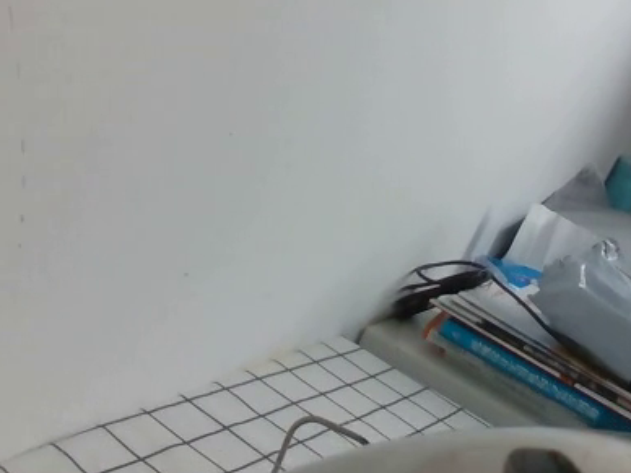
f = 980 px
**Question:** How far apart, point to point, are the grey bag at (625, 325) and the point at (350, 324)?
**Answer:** 10.6 inches

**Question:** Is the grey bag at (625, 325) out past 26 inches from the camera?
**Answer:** Yep

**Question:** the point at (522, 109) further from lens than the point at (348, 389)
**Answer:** Yep

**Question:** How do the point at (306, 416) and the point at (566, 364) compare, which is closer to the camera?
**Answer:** The point at (306, 416)

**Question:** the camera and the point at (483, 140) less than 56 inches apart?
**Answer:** Yep

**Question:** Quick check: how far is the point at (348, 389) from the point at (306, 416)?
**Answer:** 4.2 inches

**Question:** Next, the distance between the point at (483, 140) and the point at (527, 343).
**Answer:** 8.6 inches

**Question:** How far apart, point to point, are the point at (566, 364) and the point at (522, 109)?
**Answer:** 11.1 inches

